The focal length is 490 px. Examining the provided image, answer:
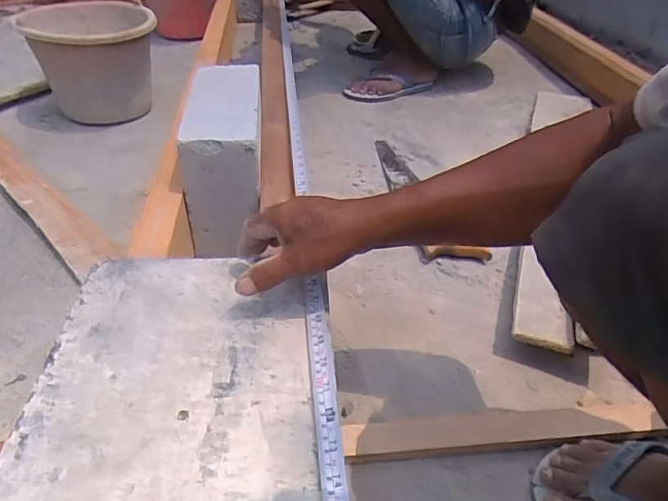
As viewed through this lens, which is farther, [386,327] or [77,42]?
[77,42]

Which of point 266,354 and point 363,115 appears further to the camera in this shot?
point 363,115

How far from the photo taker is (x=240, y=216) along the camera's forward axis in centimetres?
67.3

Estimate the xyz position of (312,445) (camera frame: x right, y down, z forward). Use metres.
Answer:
(-0.016, 0.141, 0.354)

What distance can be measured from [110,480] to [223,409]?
0.087 meters

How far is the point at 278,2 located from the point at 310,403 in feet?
6.025

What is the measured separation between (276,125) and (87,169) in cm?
39.9

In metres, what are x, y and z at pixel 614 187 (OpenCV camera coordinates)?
(0.146, -0.033, 0.254)

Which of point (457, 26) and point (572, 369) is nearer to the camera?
point (572, 369)

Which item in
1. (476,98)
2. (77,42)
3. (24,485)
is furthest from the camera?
(476,98)

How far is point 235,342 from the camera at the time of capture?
1.409 feet

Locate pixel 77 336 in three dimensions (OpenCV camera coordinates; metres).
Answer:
(-0.227, 0.076, 0.431)

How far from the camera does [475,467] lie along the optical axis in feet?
1.626

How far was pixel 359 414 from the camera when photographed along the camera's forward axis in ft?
1.750

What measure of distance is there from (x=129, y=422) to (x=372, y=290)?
1.297 ft

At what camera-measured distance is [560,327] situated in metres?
0.588

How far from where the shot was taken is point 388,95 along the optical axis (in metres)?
1.238

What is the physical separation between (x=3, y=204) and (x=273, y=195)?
498 millimetres

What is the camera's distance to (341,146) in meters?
1.035

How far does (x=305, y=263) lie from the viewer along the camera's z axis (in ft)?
1.346

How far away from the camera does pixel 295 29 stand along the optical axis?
179.4cm

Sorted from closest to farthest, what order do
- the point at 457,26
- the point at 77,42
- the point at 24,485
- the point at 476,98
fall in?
1. the point at 24,485
2. the point at 77,42
3. the point at 457,26
4. the point at 476,98

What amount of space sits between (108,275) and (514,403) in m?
0.464
